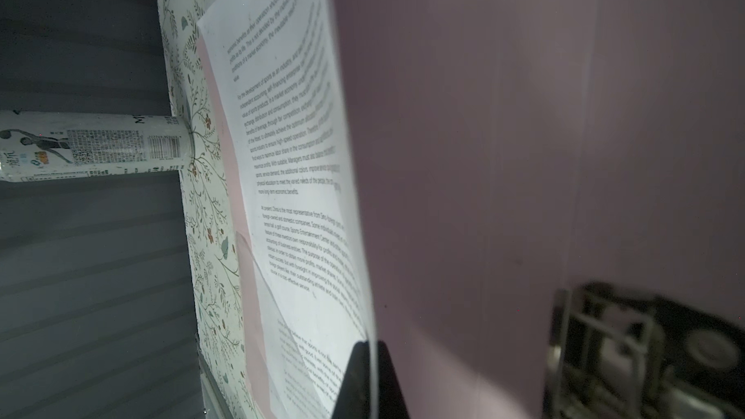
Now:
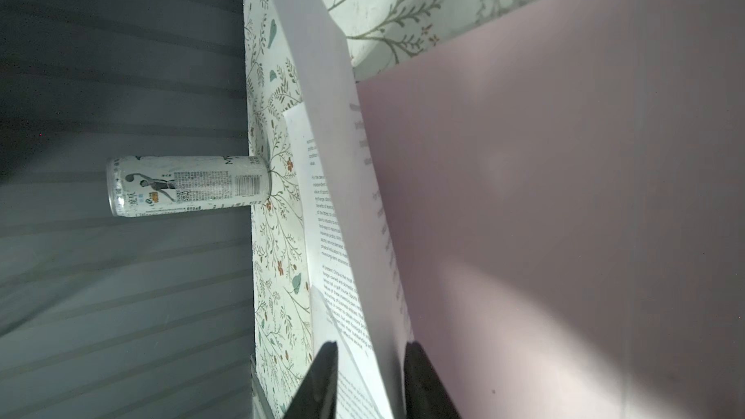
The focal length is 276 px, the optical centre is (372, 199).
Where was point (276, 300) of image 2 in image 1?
[210, 270]
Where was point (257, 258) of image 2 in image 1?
[190, 230]
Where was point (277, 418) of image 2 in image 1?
[221, 389]
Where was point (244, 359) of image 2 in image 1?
[187, 338]
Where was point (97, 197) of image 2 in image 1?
out of view
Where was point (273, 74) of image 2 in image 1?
[184, 21]
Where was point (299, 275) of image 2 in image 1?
[226, 239]
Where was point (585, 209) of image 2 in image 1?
[433, 115]
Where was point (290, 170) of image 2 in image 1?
[209, 127]
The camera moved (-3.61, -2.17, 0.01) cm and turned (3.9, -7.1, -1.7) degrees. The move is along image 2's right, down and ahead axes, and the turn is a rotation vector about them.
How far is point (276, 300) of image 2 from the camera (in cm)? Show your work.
Match in image 1: (210, 270)
Lens distortion: small
Without the rotation = (210, 270) rotated by (-3.9, 7.1, 1.7) degrees = (248, 281)
Shift in x = 248 - 276 = -28 px
Pixels from centre = 248 - 372 = -124 px
Depth = (focal length * move right - pixels from centre * move ahead) / shift = (276 * (-3.61) - (-124) * 0.01) / (-28) = (-996.36 - (-1.24)) / (-28) = -995.12 / (-28) = 35.5 cm
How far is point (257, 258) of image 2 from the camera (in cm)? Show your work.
Match in image 1: (190, 230)
Lens distortion: small
Without the rotation = (190, 230) rotated by (-3.9, 7.1, 1.7) degrees = (233, 242)
Shift in x = 233 - 257 = -24 px
Pixels from centre = 233 - 372 = -139 px
Depth = (focal length * move right - pixels from centre * move ahead) / shift = (276 * (-3.61) - (-139) * 0.01) / (-24) = (-996.36 - (-1.39)) / (-24) = -994.97 / (-24) = 41.5 cm
